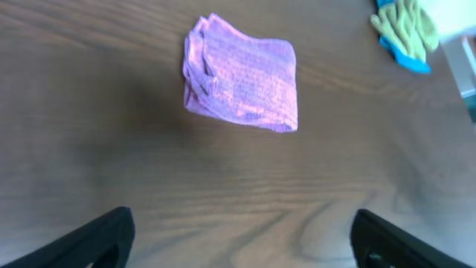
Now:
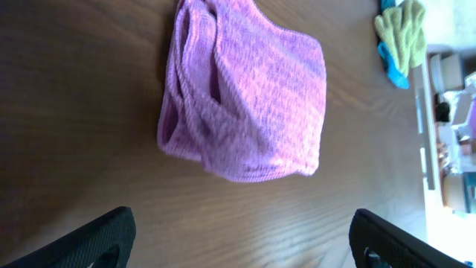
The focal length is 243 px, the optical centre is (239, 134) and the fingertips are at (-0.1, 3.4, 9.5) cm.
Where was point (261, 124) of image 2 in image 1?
[236, 87]
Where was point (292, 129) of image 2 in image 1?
[261, 91]
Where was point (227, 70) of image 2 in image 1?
[209, 60]
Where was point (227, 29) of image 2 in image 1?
[209, 41]
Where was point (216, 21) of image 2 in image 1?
[203, 39]
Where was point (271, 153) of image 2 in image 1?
[244, 102]
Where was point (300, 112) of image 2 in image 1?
[267, 81]
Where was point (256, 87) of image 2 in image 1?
[232, 68]
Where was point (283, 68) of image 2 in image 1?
[251, 58]
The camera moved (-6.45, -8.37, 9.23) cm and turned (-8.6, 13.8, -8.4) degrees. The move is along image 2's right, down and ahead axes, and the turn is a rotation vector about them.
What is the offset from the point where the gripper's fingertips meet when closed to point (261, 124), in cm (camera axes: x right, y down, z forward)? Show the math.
Same point in image 1: (236, 87)
Lens distortion: small
With the camera's turn undone = (236, 87) rotated by (8.6, -13.8, 8.4) degrees = (185, 41)
Shift in y = 41 - 124 = -83 px
Pixels from centre = 41 - 134 = -93 px
Depth = (focal length * move down - pixels from centre * move ahead) / shift = (243 * (-8.37) - (-93) * 9.23) / (-83) = (-2033.91 - (-858.39)) / (-83) = -1175.52 / (-83) = 14.2 cm
Right of the camera = (x - centre x) * depth / focal length = (261 - 239) * 14.2 / 243 = 1.3 cm
Down from the camera = (y - centre y) * depth / focal length = (124 - 134) * 14.2 / 243 = -0.6 cm
Offset = (right, down, depth) - fingertips = (1.3, -0.6, 14.2) - (-0.1, 3.4, 9.5) = (1.4, -4.0, 4.7) cm
If I closed now, would that point be between the fingertips? no
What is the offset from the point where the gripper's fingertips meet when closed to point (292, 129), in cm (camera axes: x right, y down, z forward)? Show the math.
Same point in image 1: (261, 91)
Lens distortion: small
With the camera's turn undone = (261, 91) rotated by (8.6, -13.8, 8.4) degrees = (211, 51)
Shift in x = 211 - 292 = -81 px
Pixels from centre = 211 - 239 = -28 px
Depth = (focal length * move right - pixels from centre * move ahead) / shift = (243 * (-6.45) - (-28) * 9.23) / (-81) = (-1567.35 - (-258.44)) / (-81) = -1308.91 / (-81) = 16.2 cm
Right of the camera = (x - centre x) * depth / focal length = (292 - 239) * 16.2 / 243 = 3.5 cm
Down from the camera = (y - centre y) * depth / focal length = (129 - 134) * 16.2 / 243 = -0.3 cm
Offset = (right, down, depth) - fingertips = (3.5, -0.3, 16.2) - (-0.1, 3.4, 9.5) = (3.6, -3.7, 6.7) cm
If I closed now, would that point be between the fingertips? no
